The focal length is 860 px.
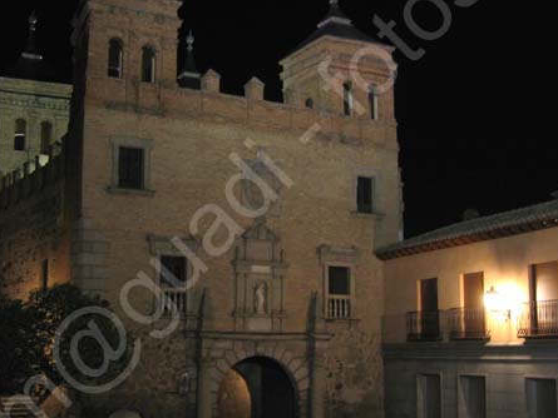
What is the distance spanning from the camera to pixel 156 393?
25458mm

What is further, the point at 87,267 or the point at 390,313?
the point at 390,313

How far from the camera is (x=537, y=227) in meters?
23.0

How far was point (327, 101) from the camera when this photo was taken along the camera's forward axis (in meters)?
30.3

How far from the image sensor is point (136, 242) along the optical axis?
2573cm

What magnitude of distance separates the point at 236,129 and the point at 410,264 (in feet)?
24.1

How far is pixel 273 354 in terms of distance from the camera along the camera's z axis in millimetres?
27409

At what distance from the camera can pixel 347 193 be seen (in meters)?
29.7

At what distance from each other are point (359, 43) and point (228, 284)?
10110mm

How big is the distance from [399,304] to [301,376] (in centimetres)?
418

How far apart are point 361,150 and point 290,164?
3.03 metres

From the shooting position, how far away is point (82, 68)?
2656 centimetres

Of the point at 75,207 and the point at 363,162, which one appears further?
the point at 363,162

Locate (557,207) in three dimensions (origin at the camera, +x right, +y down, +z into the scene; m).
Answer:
(7.11, -0.05, 22.21)

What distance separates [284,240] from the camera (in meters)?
28.2

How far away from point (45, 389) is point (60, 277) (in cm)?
421

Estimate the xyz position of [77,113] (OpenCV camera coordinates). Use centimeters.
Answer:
(-629, -299, 2648)

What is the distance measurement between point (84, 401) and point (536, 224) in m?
13.3

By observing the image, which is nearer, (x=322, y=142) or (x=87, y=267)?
(x=87, y=267)

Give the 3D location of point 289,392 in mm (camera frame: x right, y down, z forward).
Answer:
(335, 6151, 28594)

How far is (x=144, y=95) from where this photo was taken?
1048 inches
